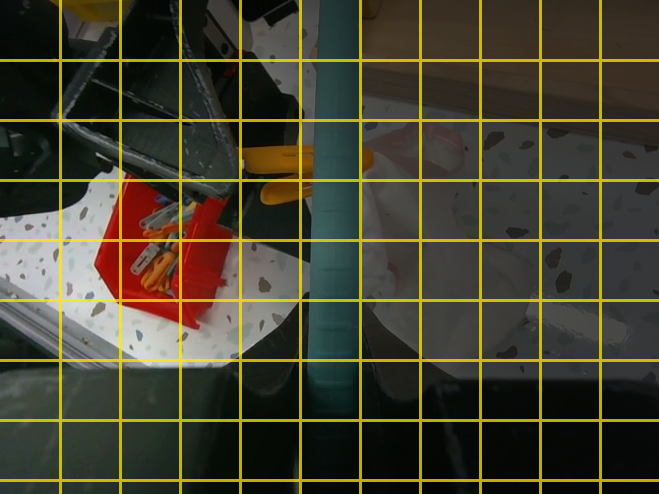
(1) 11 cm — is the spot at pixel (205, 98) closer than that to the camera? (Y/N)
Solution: N.
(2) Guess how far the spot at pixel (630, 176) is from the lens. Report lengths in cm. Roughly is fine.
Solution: 36 cm.
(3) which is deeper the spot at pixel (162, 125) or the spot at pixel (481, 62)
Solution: The spot at pixel (481, 62).
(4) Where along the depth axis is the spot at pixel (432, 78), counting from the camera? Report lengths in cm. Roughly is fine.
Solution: 40 cm.
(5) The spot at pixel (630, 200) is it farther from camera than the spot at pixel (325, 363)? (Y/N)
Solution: Y.
